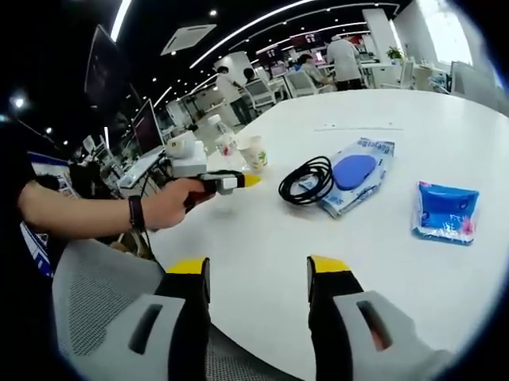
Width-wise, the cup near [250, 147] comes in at 53 mm.
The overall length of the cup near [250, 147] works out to 93 mm.
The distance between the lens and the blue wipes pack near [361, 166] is 279 mm.
